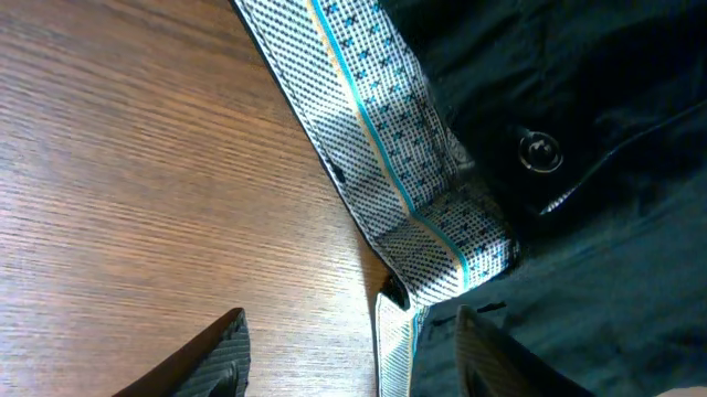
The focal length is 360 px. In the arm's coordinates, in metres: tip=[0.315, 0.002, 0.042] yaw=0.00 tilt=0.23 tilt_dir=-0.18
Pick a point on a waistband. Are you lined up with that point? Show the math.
Waistband: at (399, 165)
Spot straight below the gripper: (321, 219)
Gap right in the picture ≈ 0.030 m
Gap up in the picture ≈ 0.022 m
Picture right, in the arm's axes = (cos(yaw), sin(yaw)) = (cos(0.00), sin(0.00)) = (1.000, 0.000)
Picture up, in the arm's axes = (-sin(yaw), cos(yaw)) = (0.000, 1.000)
Move = gap right · picture right + gap up · picture up = 0.030 · (1.000, 0.000) + 0.022 · (0.000, 1.000) = (0.030, 0.022) m
Target = tip + move = (0.315, 0.002) + (0.030, 0.022) = (0.345, 0.024) m
Distance to move = √(0.030² + 0.022²) = 0.037 m
Lined up (within 0.02 m)? 0.037 ≥ 0.02, so no
